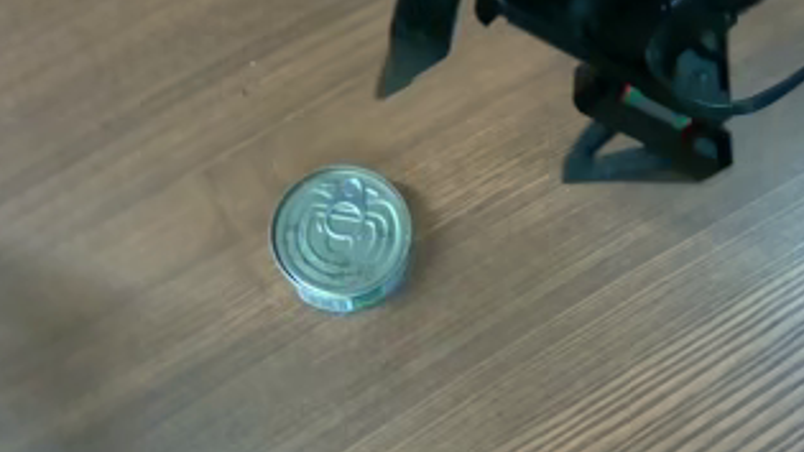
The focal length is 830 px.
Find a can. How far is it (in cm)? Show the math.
Pixel: (340, 233)
Edges: (340, 167), (340, 312)
Apparent span = 312 - 167 = 145 px
True span: about 7.9 cm
Depth = focal length * true span / apparent span = 830 * 7.9 / 145 = 45.2 cm
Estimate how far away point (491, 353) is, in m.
0.457
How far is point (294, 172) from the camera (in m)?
0.488
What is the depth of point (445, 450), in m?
0.440
